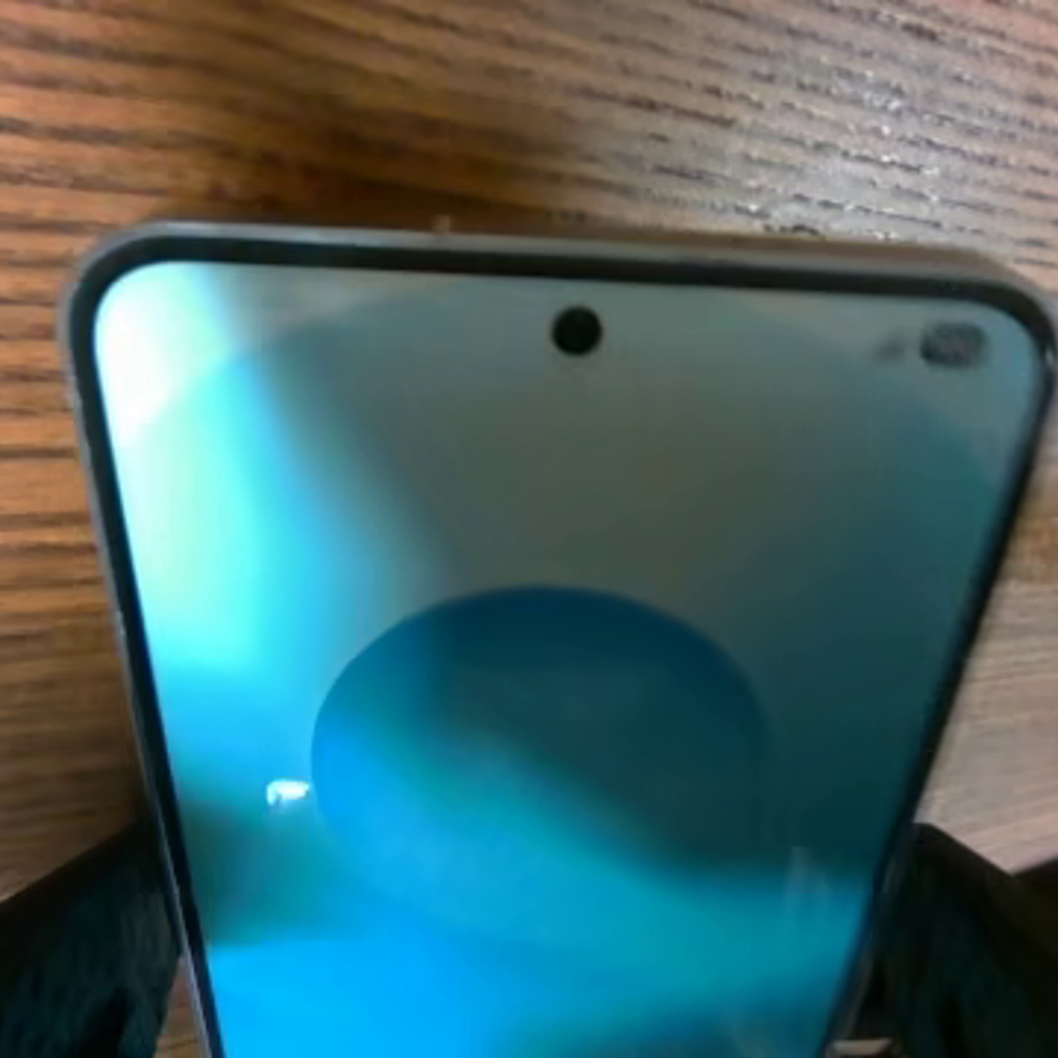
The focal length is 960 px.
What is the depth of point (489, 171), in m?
0.079
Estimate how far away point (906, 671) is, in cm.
7.6
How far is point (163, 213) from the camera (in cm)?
7.0
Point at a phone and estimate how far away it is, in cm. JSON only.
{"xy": [559, 498], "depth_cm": 6.6}
